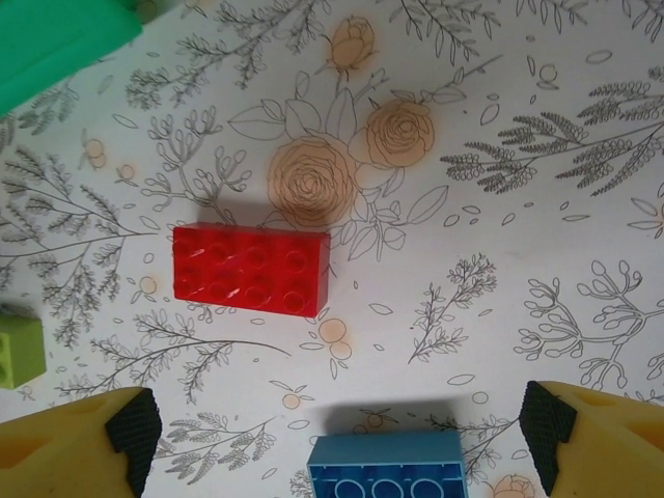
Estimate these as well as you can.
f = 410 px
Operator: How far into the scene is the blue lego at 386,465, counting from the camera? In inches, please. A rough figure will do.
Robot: 7 inches.
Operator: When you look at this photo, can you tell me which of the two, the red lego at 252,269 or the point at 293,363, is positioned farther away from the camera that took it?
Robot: The point at 293,363.
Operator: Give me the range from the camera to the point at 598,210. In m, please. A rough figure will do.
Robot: 0.15 meters.
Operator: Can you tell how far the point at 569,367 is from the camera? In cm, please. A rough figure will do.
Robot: 16 centimeters.
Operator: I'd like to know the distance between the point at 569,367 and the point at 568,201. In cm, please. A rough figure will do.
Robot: 7 centimeters.
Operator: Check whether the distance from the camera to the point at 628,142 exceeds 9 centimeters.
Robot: Yep.
